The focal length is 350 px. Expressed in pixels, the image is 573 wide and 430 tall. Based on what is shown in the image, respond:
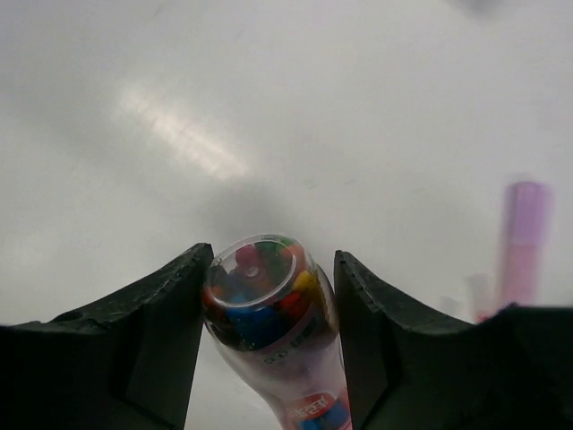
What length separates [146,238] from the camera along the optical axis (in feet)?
0.75

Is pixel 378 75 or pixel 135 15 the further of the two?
pixel 378 75

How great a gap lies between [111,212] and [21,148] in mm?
66

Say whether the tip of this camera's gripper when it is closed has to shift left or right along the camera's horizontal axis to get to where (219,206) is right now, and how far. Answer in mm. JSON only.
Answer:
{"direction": "left", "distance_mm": 39}

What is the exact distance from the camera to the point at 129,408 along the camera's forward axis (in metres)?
0.07

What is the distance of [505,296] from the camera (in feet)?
0.88

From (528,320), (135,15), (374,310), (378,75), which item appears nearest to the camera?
(528,320)

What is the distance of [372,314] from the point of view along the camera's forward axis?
0.273ft

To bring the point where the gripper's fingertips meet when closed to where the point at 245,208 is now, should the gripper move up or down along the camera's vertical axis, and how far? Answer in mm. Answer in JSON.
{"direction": "up", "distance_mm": 23}

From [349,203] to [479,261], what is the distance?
11.2 cm

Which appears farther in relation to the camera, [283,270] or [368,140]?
[368,140]

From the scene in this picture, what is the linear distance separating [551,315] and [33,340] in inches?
2.40

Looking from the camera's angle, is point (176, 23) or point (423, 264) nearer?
point (176, 23)

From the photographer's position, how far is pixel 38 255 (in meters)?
0.22

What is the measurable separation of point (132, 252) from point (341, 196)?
0.475 feet

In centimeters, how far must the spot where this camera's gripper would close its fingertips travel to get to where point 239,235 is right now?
9.2

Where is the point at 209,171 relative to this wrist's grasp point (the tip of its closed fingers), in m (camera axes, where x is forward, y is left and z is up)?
(0.084, 0.045, 0.048)

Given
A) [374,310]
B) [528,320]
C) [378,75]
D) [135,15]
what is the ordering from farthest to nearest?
[378,75], [135,15], [374,310], [528,320]

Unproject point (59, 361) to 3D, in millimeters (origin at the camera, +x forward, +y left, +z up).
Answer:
(51, 34, -21)

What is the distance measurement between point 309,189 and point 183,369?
0.516 ft

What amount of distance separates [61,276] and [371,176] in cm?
21.6

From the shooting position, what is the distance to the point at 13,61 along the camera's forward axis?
0.701 ft

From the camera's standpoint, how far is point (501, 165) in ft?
0.87

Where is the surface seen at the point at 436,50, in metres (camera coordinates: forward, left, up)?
(0.254, -0.109, 0.122)

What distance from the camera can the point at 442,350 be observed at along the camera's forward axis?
0.05m

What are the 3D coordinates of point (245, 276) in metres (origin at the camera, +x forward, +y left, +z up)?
(0.120, 0.014, -0.020)

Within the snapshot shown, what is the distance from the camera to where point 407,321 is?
0.243 ft
